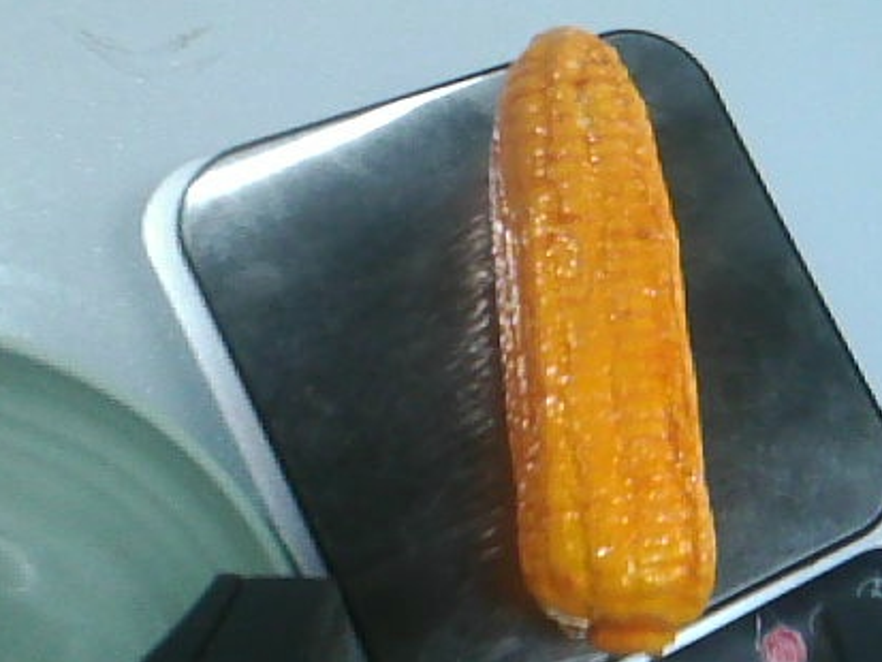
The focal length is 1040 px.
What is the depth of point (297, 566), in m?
0.225
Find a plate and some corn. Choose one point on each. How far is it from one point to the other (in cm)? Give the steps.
Plate: at (73, 526), depth ~ 23.6 cm
Corn: at (601, 396), depth ~ 20.0 cm
Offset in the image plane ~ 12.1 cm
Depth offset = 23.6 - 20.0 = 3.6 cm
Straight-line distance = sqrt(offset in the image plane**2 + depth offset**2) = sqrt(12.1**2 + 3.6**2) = 12.6 cm
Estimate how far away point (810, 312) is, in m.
0.260
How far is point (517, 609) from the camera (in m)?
0.226
